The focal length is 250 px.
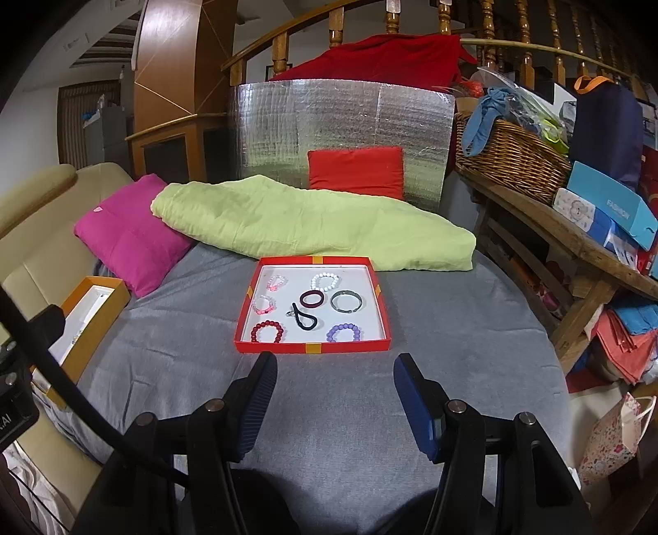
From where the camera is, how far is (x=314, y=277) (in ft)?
1.881

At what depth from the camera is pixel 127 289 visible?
0.494 meters

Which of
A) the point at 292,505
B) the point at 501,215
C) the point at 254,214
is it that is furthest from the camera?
the point at 501,215

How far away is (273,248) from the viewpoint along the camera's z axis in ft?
1.983

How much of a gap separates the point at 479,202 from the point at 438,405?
126.6 centimetres

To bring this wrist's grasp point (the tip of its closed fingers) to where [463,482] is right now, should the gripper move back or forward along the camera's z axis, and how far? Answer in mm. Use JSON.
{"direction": "back", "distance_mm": 85}

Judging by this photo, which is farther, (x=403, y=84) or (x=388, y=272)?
(x=403, y=84)

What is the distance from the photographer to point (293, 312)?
475 millimetres

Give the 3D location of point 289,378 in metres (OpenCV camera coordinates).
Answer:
(-0.068, 0.139, 0.374)

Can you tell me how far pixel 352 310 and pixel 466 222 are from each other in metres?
0.999

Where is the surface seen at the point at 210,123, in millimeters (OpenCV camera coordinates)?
(-537, -729, 836)

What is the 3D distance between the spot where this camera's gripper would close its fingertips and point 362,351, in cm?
30.3

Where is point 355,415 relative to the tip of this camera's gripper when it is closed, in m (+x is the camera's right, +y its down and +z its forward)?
(0.030, 0.143, 0.199)

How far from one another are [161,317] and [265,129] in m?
0.930

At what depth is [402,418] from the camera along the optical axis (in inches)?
12.72

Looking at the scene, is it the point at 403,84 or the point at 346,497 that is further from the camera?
the point at 403,84

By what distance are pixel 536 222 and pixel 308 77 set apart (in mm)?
1019

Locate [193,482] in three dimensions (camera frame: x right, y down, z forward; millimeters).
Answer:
(-36, 50, 43)

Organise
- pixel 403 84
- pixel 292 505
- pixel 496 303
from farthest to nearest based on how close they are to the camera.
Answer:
pixel 403 84 > pixel 496 303 > pixel 292 505

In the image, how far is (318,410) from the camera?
0.333m

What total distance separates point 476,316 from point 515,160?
522 mm

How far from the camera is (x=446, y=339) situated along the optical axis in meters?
0.447

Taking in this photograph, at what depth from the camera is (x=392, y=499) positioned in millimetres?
237

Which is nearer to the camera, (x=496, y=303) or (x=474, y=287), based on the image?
(x=496, y=303)

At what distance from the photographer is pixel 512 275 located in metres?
0.890

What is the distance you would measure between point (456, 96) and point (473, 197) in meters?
0.524

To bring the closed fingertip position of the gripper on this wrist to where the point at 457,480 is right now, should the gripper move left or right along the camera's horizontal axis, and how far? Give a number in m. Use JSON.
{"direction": "right", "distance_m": 0.031}
